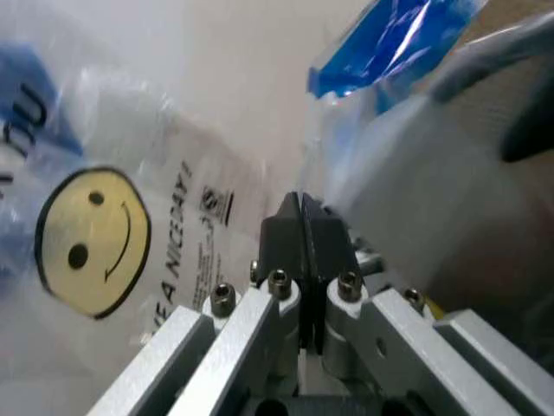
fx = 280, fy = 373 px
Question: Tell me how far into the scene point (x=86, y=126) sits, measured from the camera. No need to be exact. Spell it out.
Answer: twenty-nine centimetres

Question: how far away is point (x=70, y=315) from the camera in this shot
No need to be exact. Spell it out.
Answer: twenty-three centimetres

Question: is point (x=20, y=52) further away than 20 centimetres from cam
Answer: yep

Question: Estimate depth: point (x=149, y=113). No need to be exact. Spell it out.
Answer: thirty-two centimetres

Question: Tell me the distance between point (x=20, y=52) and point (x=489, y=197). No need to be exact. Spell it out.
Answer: thirty-seven centimetres

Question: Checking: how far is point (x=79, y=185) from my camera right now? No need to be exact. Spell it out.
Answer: twenty-seven centimetres

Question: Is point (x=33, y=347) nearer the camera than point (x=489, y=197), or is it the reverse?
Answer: point (x=489, y=197)

